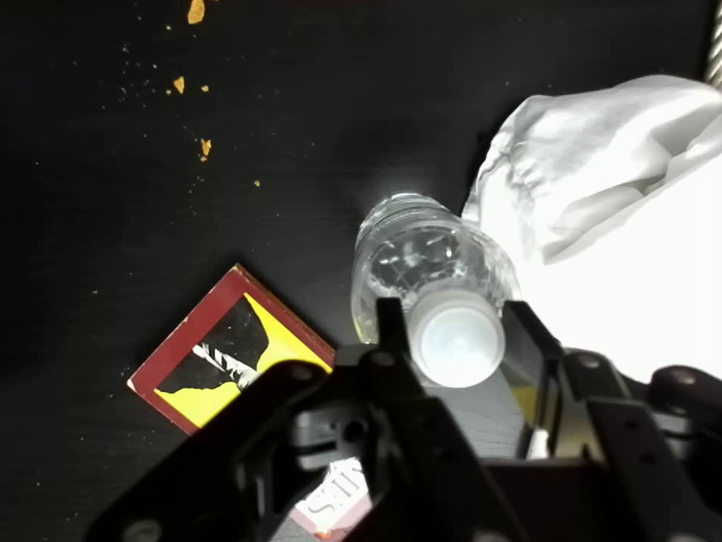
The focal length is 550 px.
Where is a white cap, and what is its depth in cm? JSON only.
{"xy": [456, 336], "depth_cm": 16.5}
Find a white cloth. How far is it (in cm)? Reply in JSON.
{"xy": [647, 198], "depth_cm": 29.3}
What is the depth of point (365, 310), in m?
0.20
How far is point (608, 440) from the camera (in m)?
0.09
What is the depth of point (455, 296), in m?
0.17
